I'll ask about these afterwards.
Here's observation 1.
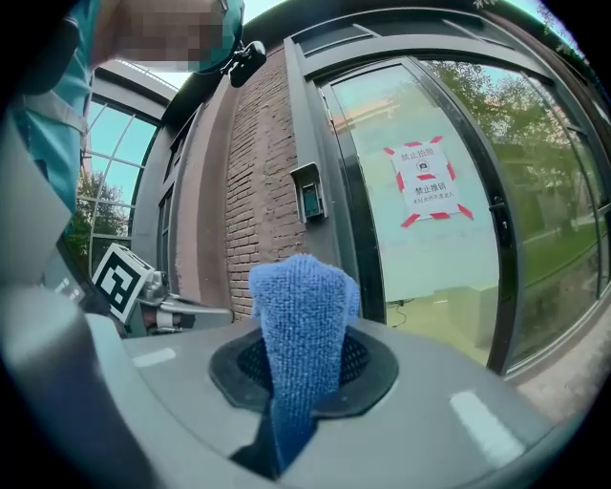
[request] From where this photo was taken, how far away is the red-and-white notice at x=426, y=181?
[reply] I'd say 0.574 m.
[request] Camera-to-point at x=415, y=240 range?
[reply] Depth: 0.599 m.
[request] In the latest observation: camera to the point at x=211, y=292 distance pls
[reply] The depth is 0.989 m.
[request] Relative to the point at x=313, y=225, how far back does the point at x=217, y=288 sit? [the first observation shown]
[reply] About 0.376 m further away.
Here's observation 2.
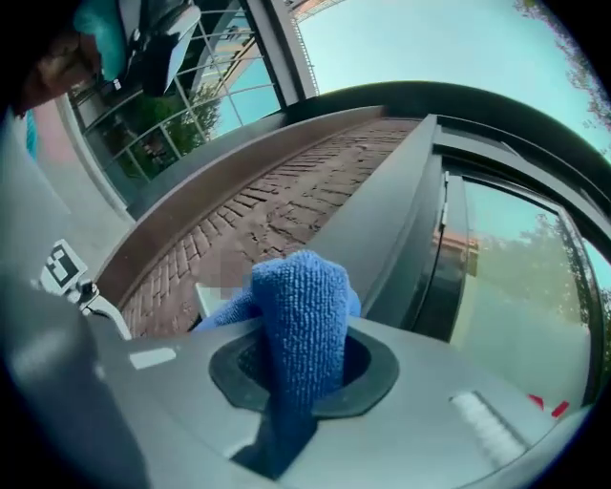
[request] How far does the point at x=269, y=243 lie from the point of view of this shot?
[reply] I'd say 0.445 m.
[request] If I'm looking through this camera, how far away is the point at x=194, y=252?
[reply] About 0.548 m.
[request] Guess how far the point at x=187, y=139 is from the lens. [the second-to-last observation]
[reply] Roughly 1.691 m from the viewpoint.
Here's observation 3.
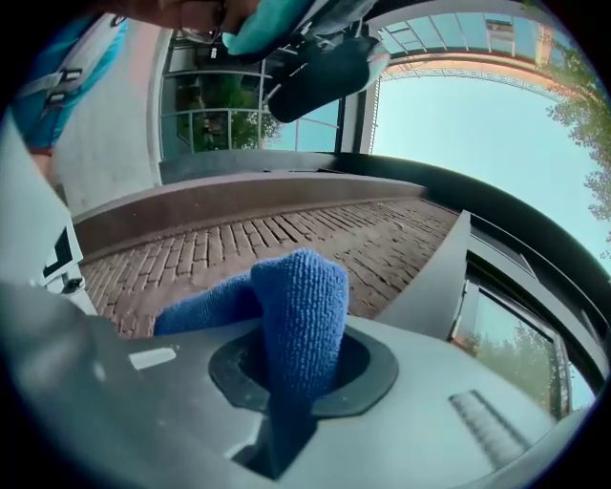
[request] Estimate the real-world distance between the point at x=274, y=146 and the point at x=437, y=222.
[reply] ~4.242 m
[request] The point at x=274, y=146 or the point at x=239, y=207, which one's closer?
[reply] Looks like the point at x=239, y=207.
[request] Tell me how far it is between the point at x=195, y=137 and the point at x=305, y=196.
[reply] About 4.037 m, straight-line.
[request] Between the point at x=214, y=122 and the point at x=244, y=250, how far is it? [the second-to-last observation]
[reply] They're about 4.564 m apart.
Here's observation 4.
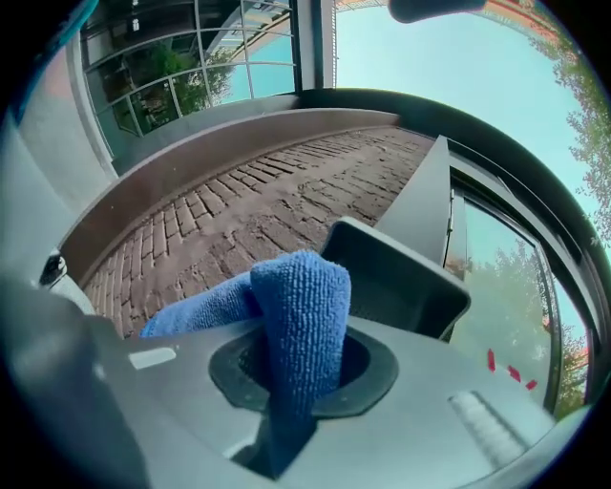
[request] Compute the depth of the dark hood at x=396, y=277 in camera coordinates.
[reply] 0.105 m.
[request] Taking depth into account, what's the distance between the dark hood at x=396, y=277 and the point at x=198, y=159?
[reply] The distance is about 0.925 m.
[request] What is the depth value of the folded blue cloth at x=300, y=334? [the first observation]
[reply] It's roughly 0.056 m from the lens.
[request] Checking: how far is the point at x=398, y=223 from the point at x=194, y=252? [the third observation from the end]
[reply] roughly 0.739 m
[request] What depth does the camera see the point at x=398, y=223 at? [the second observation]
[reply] 0.210 m, roughly.
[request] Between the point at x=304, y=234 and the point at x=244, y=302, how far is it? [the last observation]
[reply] Roughly 0.296 m in a straight line.
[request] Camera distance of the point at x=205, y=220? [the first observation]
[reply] I'd estimate 1.036 m.
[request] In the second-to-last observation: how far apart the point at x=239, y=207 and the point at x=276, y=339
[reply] Roughly 0.892 m.
